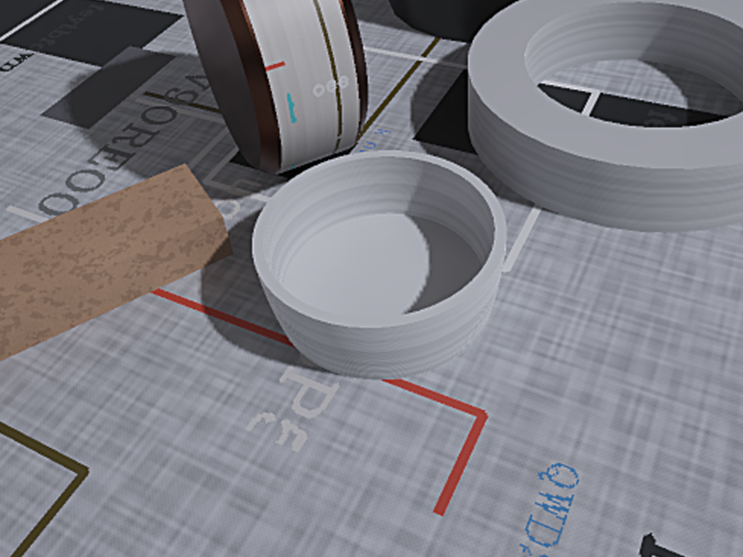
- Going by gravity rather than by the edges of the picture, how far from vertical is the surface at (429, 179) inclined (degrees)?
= 4
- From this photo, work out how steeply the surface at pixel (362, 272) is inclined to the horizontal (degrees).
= 0
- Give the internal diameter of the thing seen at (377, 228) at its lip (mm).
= 61
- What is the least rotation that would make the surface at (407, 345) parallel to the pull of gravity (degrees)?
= 5
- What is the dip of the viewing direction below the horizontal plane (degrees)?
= 47
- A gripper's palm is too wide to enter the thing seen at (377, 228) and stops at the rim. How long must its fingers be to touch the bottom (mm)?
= 21
